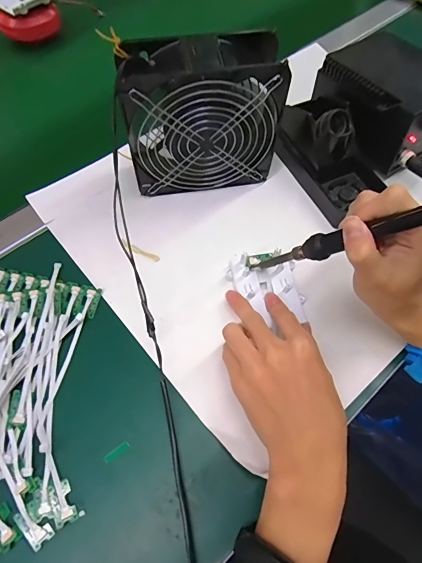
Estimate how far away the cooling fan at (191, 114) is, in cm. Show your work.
Edges: (114, 88), (289, 88)
Real size ≈ 17.9 cm
Apparent size = 289 − 114 = 175 px
Focal length ≈ 370 px
Distance = focal length × real size / apparent size = 370 × 17.9 / 175 = 37.8 cm
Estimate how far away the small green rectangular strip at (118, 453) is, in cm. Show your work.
Edges: (104, 461), (129, 443)
Real size ≈ 2.5 cm
Apparent size = √((129 − 104)² + (461 − 443)²) = 31 px
Distance = focal length × real size / apparent size = 370 × 2.5 / 31 = 29.8 cm
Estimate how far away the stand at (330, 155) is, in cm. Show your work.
Edges: (285, 106), (355, 197)
Real size ≈ 13.2 cm
Apparent size = √((355 − 285)² + (197 − 106)²) = 115 px
Distance = focal length × real size / apparent size = 370 × 13.2 / 115 = 42.5 cm
